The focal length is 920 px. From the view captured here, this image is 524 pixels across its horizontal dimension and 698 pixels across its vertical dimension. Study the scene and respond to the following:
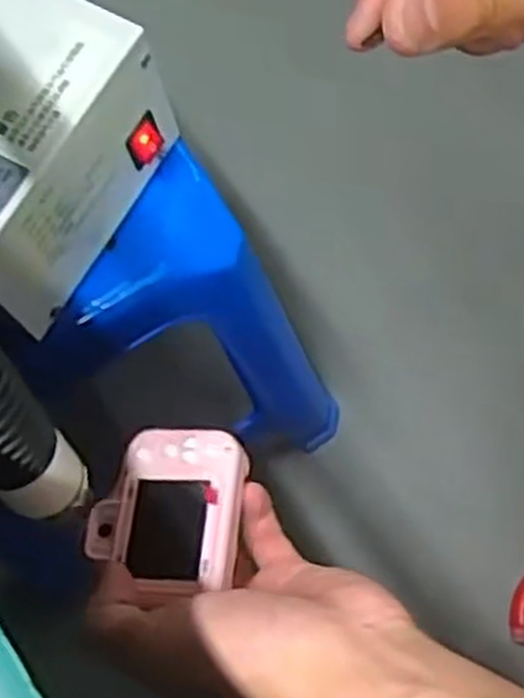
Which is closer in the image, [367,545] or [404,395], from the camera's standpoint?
[367,545]

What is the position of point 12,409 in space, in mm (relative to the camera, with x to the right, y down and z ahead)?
(-68, 17, 260)

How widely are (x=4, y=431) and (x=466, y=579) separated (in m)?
0.758

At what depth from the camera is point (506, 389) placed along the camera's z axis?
1.045m

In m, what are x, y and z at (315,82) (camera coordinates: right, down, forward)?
(0.068, -0.326, 1.147)

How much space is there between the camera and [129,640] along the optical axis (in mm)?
336

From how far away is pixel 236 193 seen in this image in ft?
3.703

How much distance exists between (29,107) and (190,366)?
1.642 ft

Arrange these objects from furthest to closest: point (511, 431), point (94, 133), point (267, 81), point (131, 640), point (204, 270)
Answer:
point (267, 81), point (511, 431), point (204, 270), point (94, 133), point (131, 640)

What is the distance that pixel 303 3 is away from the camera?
116.1cm

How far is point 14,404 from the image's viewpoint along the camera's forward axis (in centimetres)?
26.1

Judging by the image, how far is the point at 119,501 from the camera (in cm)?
38.8

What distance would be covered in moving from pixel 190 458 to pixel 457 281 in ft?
2.519

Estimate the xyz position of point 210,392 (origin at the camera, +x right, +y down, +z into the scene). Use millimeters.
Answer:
(-52, 47, 977)

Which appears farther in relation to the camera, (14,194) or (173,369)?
(173,369)

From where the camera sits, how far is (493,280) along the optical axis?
109.5 cm

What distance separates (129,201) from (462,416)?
1.916 feet

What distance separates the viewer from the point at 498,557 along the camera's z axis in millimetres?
937

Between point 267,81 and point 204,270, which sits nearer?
point 204,270

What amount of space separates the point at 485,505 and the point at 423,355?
0.195 m

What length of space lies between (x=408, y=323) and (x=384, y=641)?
2.596 ft

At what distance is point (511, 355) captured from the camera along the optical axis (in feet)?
3.481

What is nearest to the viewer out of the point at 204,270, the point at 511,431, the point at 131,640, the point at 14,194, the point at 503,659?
the point at 131,640
